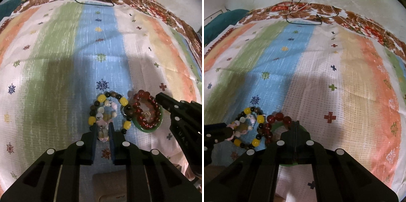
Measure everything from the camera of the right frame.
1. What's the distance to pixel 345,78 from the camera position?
Pixel 345,78 lies at roughly 7.7 in from the camera.
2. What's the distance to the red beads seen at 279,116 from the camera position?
The red beads seen at 279,116 lies at roughly 5.4 in from the camera.
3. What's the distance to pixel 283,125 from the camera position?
Pixel 283,125 lies at roughly 5.8 in from the camera.
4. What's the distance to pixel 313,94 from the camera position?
Pixel 313,94 lies at roughly 6.9 in from the camera.
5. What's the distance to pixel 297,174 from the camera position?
Pixel 297,174 lies at roughly 4.5 in from the camera.
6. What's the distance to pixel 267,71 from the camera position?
Pixel 267,71 lies at roughly 7.7 in from the camera.
